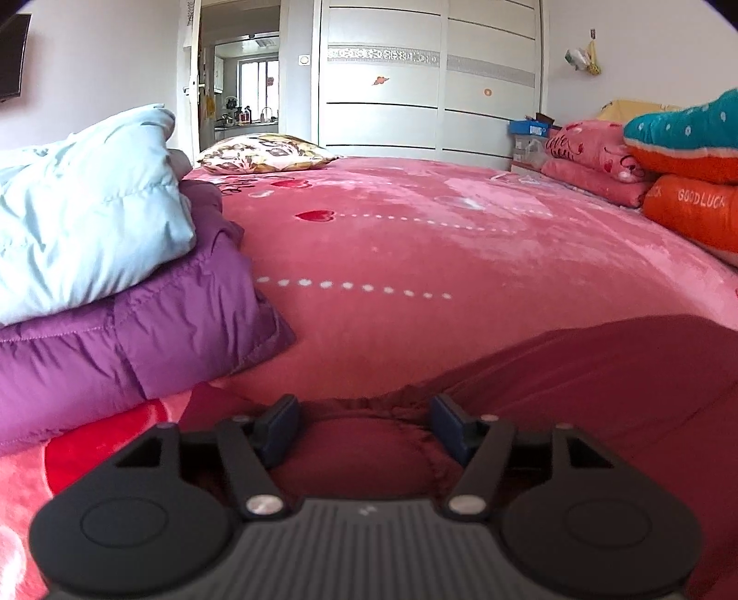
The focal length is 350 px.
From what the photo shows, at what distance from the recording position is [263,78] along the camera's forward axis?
2.40 meters

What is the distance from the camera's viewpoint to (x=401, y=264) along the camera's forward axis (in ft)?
0.99

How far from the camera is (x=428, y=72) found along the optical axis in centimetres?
181.7

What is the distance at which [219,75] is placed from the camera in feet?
7.38

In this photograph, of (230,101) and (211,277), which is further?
(230,101)

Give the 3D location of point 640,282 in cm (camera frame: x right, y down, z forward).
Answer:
(32.2, -4.9, 31.1)

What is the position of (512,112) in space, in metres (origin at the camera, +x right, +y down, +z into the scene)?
(1.020, -1.492, 1.942)

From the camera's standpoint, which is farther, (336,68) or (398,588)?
(336,68)

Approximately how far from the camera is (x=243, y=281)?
16.4 centimetres

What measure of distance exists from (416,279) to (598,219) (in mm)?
550

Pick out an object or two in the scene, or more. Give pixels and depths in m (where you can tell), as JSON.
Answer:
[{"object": "dark red padded coat", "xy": [577, 369]}, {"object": "patterned cushion", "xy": [263, 153], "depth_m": 0.776}, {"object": "folded pale blue jacket", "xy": [79, 208]}, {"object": "pink bed cover", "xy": [415, 240], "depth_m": 0.356}]

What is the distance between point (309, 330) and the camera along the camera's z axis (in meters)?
0.21

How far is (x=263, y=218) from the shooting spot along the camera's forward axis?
0.40m

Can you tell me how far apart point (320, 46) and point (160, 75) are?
4.006ft

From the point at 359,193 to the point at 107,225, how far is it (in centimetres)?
46.5

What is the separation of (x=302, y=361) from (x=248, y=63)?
334.0 centimetres

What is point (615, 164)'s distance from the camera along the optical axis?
0.81 meters

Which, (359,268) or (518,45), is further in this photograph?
(518,45)
